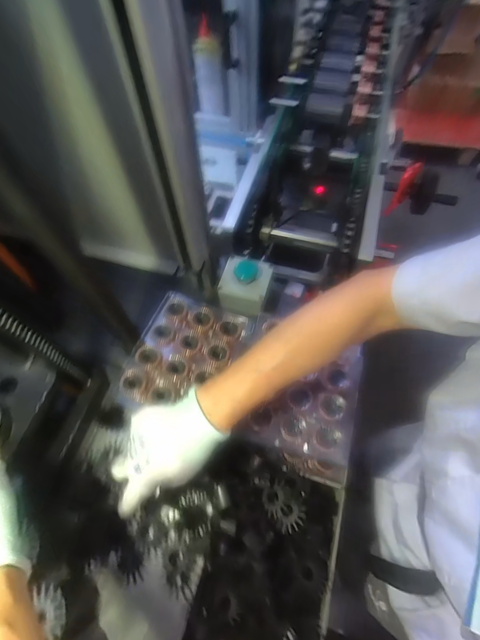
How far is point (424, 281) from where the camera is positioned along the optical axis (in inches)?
11.50

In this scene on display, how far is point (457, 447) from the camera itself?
304 millimetres

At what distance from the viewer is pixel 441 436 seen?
32.8 cm

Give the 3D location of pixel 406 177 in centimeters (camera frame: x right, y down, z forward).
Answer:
(37.1, -31.7, 72.9)

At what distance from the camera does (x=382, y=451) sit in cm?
65.6

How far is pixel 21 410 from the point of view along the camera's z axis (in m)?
0.390

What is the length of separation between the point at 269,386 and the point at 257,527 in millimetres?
207

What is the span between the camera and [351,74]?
78.1cm

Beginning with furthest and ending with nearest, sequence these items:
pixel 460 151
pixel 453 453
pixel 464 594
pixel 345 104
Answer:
1. pixel 460 151
2. pixel 345 104
3. pixel 453 453
4. pixel 464 594

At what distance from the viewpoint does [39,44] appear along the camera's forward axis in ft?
1.146

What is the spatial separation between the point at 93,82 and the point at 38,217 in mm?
190

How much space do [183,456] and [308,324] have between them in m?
0.189

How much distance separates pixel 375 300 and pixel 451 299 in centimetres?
6.9

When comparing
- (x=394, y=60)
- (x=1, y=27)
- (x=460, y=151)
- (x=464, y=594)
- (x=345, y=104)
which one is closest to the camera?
(x=464, y=594)

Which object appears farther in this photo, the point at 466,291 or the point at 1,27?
the point at 1,27

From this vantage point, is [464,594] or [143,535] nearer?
[464,594]

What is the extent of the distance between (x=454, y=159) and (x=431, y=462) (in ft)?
7.319

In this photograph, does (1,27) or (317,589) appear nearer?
(1,27)

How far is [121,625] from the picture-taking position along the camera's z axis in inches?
15.19

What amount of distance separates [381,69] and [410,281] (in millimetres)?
822

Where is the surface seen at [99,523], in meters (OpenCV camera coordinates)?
(-0.184, 0.267, 0.430)

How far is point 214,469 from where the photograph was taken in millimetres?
441

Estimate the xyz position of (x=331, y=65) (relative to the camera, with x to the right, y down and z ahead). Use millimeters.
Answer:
(213, -596, 767)
